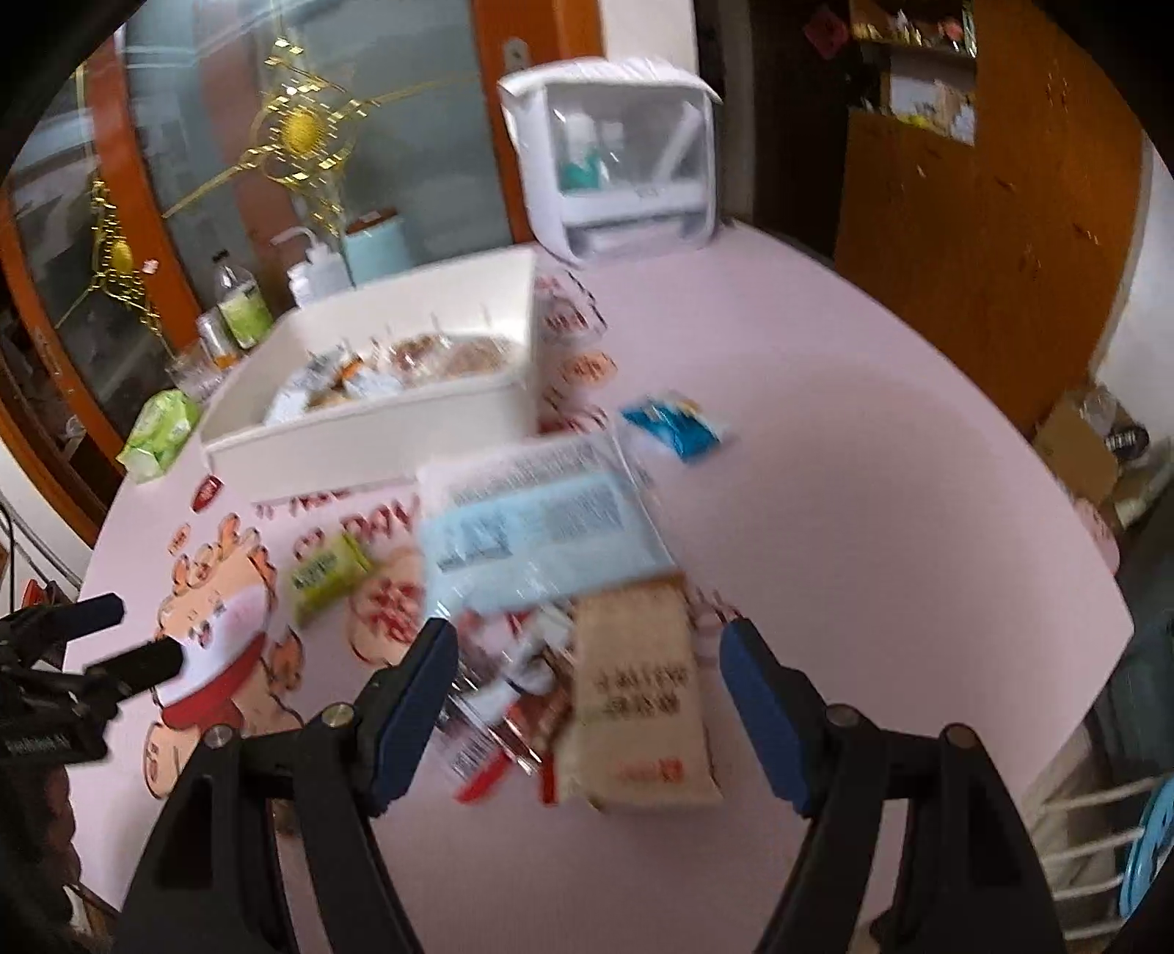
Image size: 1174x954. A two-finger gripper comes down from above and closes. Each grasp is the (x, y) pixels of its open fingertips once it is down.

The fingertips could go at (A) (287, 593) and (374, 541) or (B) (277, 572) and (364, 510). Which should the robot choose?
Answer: A

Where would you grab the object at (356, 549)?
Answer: [[289, 605], [379, 550]]

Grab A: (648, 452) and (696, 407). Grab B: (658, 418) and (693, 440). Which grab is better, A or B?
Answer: A

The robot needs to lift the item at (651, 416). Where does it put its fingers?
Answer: [[643, 453], [712, 410]]

